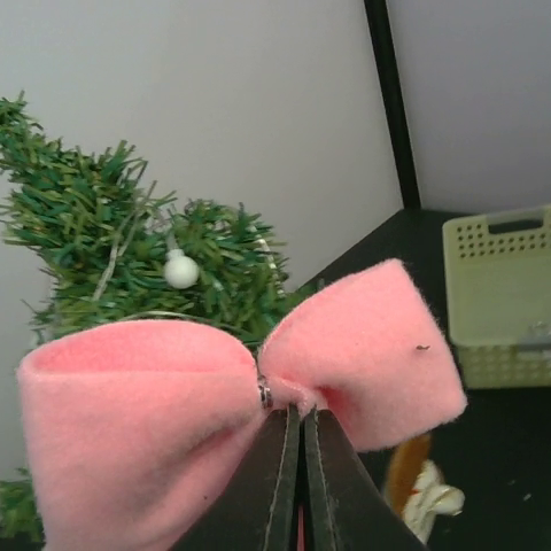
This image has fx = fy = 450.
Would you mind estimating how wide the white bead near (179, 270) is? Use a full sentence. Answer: The true width of the white bead near (179, 270) is 0.015 metres.
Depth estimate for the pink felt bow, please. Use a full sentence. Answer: The camera sees the pink felt bow at a depth of 0.080 metres.
